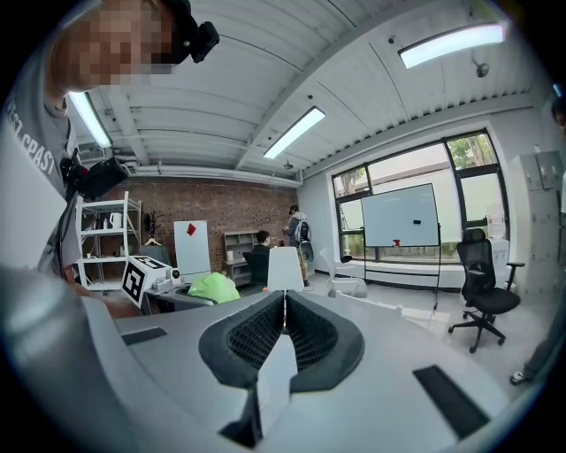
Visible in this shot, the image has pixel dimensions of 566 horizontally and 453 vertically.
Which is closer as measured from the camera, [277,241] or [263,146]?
[263,146]

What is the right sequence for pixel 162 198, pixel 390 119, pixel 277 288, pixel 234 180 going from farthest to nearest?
pixel 234 180, pixel 162 198, pixel 390 119, pixel 277 288

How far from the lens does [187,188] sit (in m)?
2.456

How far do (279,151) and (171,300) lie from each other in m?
2.370

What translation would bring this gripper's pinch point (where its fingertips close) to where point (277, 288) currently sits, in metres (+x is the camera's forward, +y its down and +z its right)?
(0.402, 0.197, -0.019)

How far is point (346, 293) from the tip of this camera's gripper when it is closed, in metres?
1.547

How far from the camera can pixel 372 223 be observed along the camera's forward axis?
6.934 feet

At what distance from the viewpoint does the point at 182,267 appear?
1.810 metres

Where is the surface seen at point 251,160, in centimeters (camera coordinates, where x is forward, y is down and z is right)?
(292.0, -156.0, -75.9)

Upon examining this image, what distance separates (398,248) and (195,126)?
169.13 inches

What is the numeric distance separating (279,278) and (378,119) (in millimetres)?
2817

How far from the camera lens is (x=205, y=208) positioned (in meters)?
2.664

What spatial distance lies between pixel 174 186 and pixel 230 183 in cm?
125.5

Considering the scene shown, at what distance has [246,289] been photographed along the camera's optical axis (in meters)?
2.830

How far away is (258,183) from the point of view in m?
3.461

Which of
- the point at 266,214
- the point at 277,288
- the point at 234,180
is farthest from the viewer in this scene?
the point at 266,214

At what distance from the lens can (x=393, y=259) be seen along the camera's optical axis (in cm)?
234.3

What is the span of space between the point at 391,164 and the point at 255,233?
137.83 inches

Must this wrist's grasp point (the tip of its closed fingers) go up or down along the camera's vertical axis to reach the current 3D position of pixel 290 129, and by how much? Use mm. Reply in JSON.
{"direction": "up", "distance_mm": 1356}

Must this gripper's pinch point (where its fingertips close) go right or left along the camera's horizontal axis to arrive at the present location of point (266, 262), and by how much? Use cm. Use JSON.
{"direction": "left", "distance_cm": 25.6}

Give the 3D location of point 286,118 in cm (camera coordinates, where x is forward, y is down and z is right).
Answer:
(172.9, -167.5, 4.9)

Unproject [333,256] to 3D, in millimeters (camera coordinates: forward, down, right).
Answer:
(3185, 736, 1249)

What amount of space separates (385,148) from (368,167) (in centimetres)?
62.2

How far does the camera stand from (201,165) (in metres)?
2.713

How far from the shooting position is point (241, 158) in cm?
244.6

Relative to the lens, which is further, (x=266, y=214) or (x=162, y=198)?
(x=266, y=214)

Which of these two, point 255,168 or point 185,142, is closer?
point 185,142
